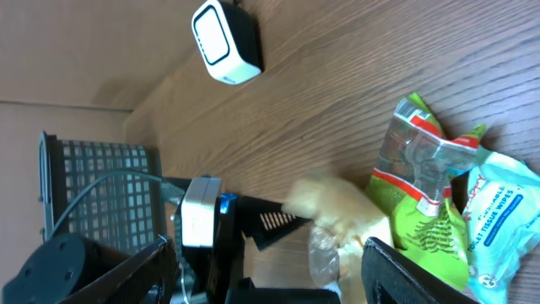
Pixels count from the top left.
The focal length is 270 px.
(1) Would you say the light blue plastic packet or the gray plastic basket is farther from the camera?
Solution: gray plastic basket
